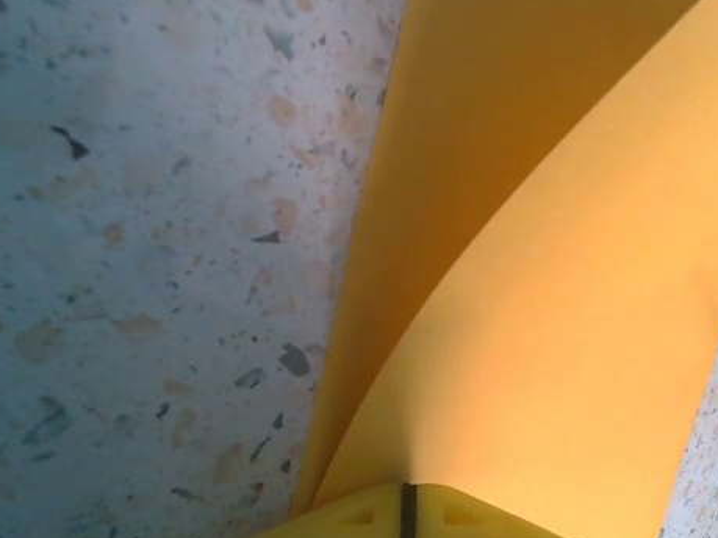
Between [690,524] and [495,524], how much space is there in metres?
0.12

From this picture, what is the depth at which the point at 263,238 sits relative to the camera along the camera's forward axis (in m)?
0.07

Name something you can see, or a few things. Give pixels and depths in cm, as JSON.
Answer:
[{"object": "sheet", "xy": [573, 233], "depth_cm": 9.5}]

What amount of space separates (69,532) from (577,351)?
81 millimetres

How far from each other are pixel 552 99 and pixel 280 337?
5.1 cm

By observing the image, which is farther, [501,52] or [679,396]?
[679,396]

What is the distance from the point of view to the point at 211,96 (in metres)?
0.06

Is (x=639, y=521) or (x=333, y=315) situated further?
(x=639, y=521)

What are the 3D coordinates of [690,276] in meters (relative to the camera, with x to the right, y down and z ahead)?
(0.067, 0.001, 0.119)

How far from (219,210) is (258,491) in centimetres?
3.7

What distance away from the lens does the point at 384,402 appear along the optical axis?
0.275ft

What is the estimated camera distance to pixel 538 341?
0.320 ft

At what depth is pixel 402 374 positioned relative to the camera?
0.08m

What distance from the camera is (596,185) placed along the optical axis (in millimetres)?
95

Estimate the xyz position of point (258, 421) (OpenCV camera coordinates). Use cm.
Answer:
(-1.2, 1.9, 7.5)

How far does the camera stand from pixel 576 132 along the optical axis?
90 mm

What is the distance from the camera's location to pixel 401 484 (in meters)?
0.09

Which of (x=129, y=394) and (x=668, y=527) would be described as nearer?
(x=129, y=394)
